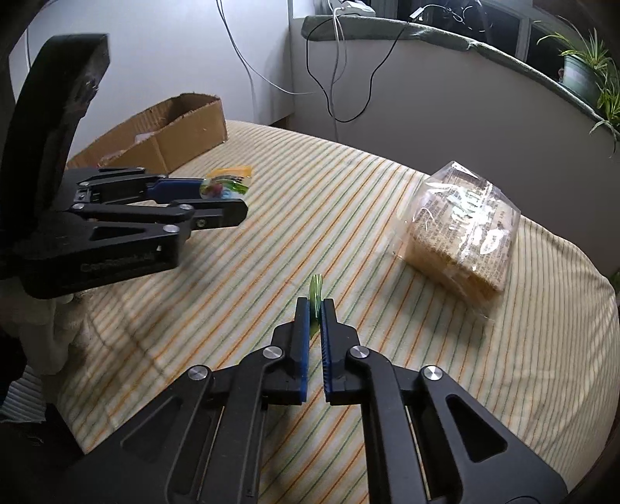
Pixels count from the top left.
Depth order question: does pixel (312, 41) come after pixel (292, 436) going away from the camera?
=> Yep
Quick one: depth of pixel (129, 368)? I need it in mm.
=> 112
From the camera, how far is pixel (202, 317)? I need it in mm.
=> 143
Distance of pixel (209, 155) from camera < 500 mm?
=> Yep
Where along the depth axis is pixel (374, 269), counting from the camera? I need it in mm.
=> 166
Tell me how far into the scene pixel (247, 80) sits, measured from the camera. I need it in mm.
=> 472
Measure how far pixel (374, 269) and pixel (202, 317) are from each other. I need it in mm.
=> 124
